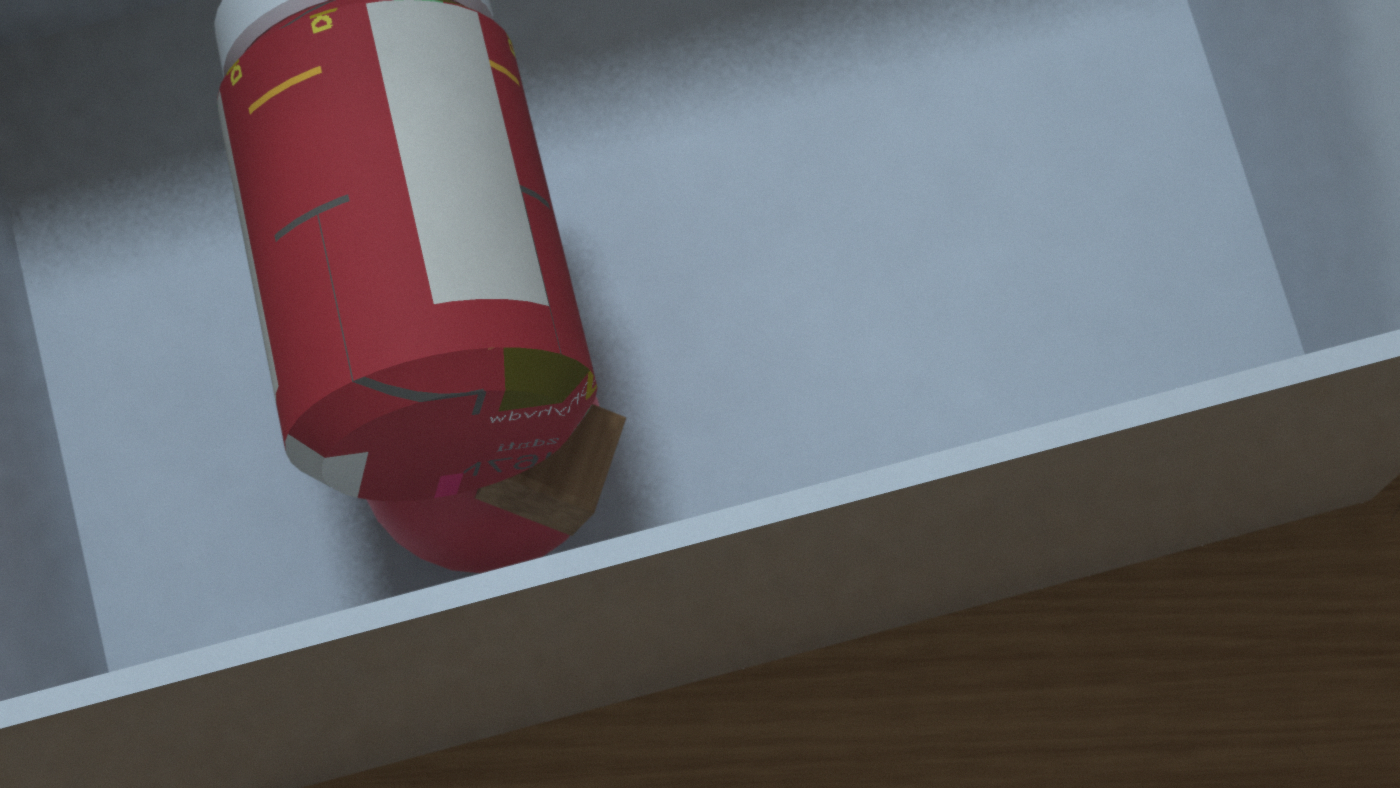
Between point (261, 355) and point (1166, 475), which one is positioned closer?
point (1166, 475)

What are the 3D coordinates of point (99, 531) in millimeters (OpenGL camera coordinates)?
(-141, -32, -640)

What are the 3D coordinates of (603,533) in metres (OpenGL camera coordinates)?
(-0.023, -0.033, -0.638)

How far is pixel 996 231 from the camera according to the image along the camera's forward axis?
2.147 ft

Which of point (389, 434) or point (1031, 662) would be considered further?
point (1031, 662)

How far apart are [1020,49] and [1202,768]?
0.179 metres

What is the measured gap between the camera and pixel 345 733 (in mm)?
568

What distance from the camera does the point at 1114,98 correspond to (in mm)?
662

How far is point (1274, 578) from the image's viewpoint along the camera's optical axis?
25.05 inches

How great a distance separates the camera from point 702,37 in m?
0.667

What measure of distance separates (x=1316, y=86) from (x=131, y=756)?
283mm

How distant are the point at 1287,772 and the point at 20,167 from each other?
334 millimetres

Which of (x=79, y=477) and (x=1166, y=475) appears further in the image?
(x=79, y=477)

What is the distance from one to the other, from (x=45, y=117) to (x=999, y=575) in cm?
25.9

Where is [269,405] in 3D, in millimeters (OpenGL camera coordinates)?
(-102, -3, -647)

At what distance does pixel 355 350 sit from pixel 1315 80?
0.217 metres

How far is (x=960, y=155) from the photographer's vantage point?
2.162 feet

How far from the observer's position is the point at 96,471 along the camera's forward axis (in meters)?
0.644

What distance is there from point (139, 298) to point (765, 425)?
0.504 ft

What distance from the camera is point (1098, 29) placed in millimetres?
666

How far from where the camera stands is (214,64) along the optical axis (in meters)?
0.668
